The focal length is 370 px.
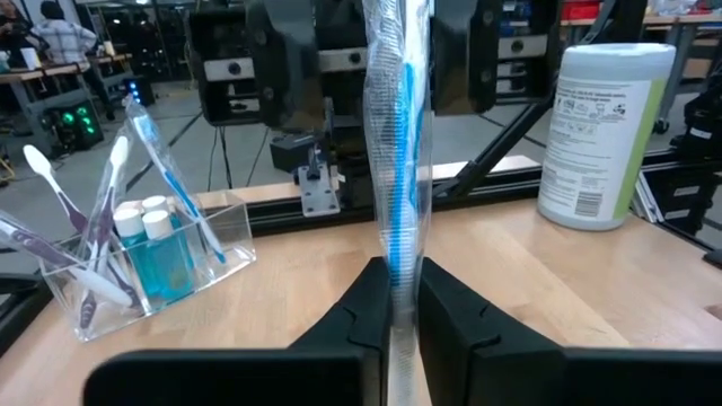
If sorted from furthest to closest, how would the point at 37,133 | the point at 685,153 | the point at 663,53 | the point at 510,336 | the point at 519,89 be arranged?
the point at 37,133 > the point at 685,153 > the point at 663,53 > the point at 519,89 > the point at 510,336

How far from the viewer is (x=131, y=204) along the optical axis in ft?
1.253

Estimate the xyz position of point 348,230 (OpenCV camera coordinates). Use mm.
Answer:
(-21, 32, 488)

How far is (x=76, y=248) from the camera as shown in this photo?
1.088 ft

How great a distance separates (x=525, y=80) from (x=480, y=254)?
0.862 feet

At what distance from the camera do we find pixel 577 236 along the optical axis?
1.469ft

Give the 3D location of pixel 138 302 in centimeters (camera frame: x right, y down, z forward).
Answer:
(-21.9, 9.3, 35.1)

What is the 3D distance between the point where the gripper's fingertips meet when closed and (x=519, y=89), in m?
0.144

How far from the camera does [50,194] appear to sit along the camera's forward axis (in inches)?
111.91

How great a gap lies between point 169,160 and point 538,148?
313.7 cm

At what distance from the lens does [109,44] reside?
4577 millimetres

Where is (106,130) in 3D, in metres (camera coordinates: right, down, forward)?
(-3.115, -0.925, 4.375)

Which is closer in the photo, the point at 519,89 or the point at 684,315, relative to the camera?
the point at 519,89

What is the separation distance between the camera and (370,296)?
0.078 metres

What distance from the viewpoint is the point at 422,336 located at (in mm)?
89

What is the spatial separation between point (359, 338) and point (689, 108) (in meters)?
0.774

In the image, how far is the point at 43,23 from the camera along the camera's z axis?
12.724 ft

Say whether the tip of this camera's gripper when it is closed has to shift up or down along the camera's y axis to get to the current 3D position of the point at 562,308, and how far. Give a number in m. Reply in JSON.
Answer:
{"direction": "down", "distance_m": 0.076}

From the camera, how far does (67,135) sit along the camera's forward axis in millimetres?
3710

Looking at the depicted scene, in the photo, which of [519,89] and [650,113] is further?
[650,113]

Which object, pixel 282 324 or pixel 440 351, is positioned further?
pixel 282 324

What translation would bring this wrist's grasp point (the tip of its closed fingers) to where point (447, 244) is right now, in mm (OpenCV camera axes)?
(92, 27, 337)

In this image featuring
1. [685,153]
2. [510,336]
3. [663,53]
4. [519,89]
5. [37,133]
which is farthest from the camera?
[37,133]

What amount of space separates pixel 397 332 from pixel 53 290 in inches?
13.70

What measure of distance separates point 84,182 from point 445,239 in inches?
139.93

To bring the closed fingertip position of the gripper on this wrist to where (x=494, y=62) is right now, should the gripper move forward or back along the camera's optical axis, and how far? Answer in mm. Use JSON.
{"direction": "forward", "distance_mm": 60}

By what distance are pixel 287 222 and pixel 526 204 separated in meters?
0.340
